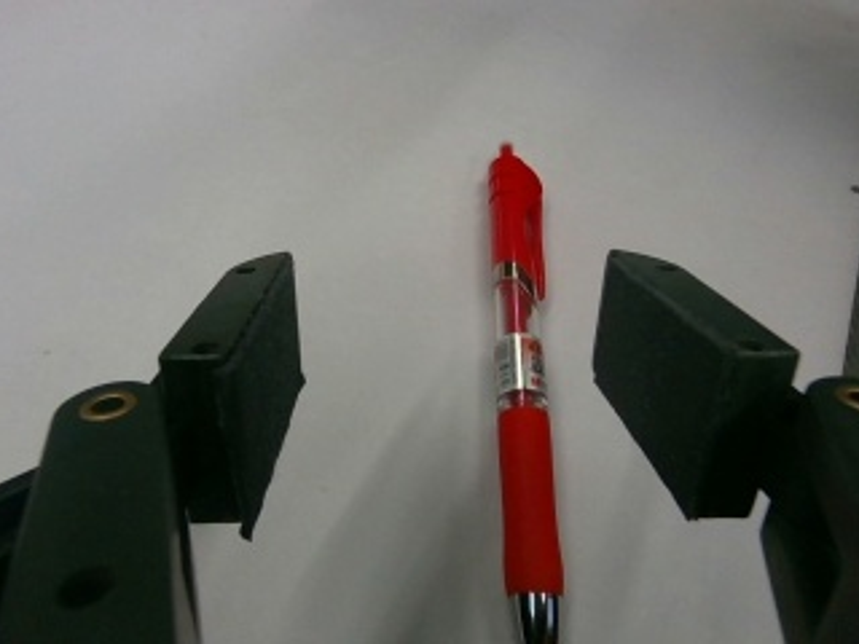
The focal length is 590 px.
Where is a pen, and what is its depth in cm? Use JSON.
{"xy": [532, 556], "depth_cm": 11.5}
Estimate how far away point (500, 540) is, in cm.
12.3
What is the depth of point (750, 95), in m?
0.219
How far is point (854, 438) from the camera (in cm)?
6.4
